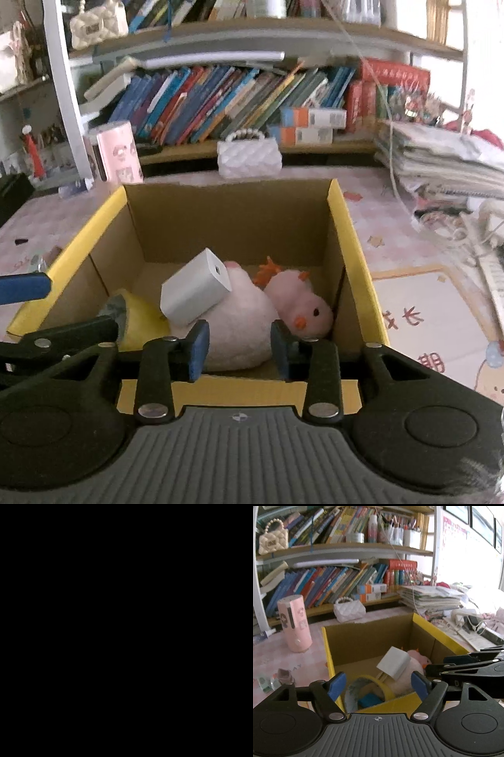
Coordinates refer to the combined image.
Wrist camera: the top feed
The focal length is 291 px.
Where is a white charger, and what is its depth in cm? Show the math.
Pixel: (195, 292)
Endpoints: (163, 315), (224, 266)
Apparent span = sqrt((224 - 163)**2 + (315 - 266)**2) = 78 px
Physical span ~ 5.9 cm
Depth = focal length * physical span / apparent span = 291 * 5.9 / 78 = 22.0 cm
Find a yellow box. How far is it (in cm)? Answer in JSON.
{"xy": [355, 248], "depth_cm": 19.5}
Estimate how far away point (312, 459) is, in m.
0.043
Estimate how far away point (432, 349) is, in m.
0.239
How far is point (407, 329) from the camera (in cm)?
26.3
